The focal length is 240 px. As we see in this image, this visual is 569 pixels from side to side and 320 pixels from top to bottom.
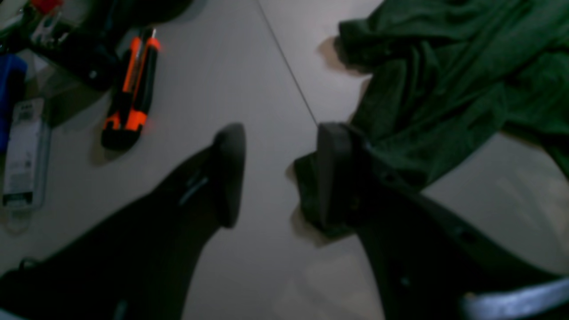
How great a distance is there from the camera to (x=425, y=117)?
248 mm

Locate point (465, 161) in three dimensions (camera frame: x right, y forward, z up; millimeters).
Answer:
(190, 260, 2)

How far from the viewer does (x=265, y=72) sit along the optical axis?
0.987 feet

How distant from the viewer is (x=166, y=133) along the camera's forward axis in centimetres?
28.7

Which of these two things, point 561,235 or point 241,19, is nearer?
point 561,235

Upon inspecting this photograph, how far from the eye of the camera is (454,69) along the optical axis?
257 mm

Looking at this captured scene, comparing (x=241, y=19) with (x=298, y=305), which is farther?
(x=241, y=19)

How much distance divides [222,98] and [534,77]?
0.355m

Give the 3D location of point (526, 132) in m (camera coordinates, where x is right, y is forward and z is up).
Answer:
(0.263, 0.264, 0.034)

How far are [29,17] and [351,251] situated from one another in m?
0.499

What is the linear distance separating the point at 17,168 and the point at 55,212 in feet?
0.236

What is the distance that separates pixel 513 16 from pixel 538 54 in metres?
0.053

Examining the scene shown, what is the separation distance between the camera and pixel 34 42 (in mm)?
258

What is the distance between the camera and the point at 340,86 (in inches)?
11.42

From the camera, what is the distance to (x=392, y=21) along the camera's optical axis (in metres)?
0.260

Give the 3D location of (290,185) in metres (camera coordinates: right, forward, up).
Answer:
(0.002, 0.263, -0.025)

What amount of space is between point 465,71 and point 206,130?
0.292m

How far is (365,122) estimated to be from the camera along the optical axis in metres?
0.258

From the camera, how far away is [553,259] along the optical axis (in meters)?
0.232

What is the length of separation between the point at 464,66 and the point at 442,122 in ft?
0.235
